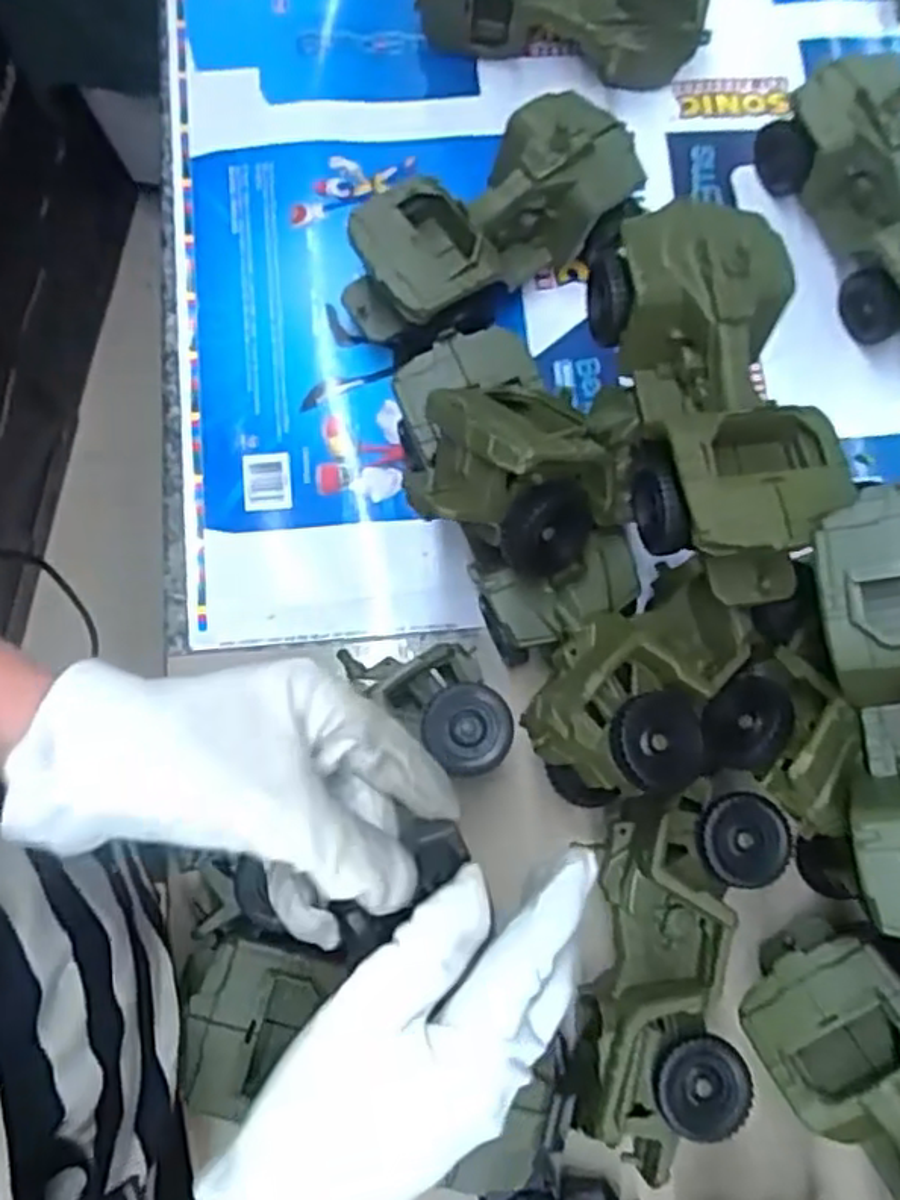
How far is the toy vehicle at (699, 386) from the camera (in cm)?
41.7
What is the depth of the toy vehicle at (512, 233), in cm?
53.0
